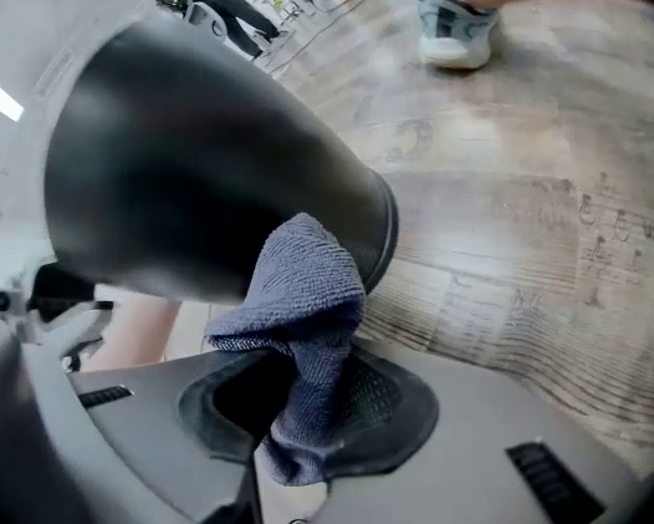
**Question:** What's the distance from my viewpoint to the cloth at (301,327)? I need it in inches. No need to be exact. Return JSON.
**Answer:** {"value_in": 3}

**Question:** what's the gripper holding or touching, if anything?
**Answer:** it's holding a bluish-grey cloth.

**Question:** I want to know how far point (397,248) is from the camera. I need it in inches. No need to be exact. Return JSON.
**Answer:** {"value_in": 8}

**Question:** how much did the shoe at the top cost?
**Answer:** can't tell from the photo.

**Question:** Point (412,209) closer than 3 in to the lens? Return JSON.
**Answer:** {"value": false}

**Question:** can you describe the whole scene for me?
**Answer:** a gripper is holding a bluish-grey cloth next to a large, dark, rounded object. the floor has a pale wood look with some dark markings on it. someone's light-coloured shoe is visible near the top.

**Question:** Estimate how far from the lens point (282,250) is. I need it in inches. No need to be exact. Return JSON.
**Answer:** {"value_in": 3}

